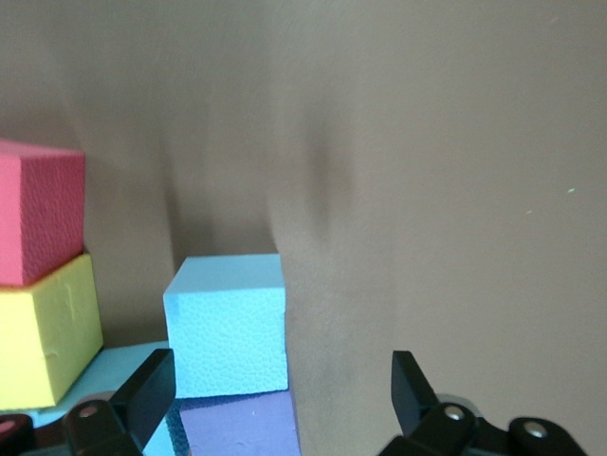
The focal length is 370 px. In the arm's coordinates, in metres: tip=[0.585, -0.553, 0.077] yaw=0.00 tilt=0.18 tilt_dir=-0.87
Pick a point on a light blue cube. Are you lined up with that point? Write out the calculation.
Light blue cube: at (228, 334)
Where the gripper would land: (281, 349)
Error right in the picture: about -0.025 m
Error up in the picture: about 0.011 m
Picture right, in the arm's axes = (cos(yaw), sin(yaw)) = (cos(0.00), sin(0.00)) = (1.000, 0.000)
Picture up, in the arm's axes = (-sin(yaw), cos(yaw)) = (0.000, 1.000)
Move = error right * picture right + error up * picture up = -0.025 * (1.000, 0.000) + 0.011 * (0.000, 1.000) = (-0.025, 0.011) m
Target = tip + move = (0.585, -0.553) + (-0.025, 0.011) = (0.560, -0.542) m
Length of the move = sqrt((-0.025)^2 + 0.011^2) = 0.027 m
Lined up (within 0.02 m)? 0.027 >= 0.02, so no
